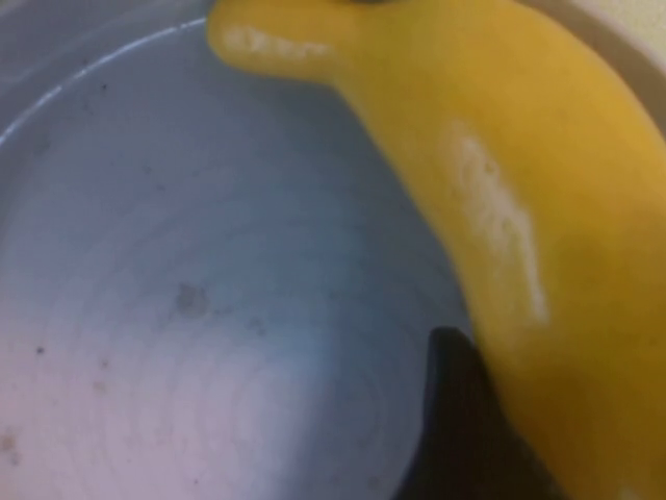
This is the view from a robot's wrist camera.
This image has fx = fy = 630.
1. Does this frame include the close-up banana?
Yes.
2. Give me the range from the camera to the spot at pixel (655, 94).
11.6 cm.
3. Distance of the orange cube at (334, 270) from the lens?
Orange cube not found.
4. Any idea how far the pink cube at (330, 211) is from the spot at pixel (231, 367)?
Not found.
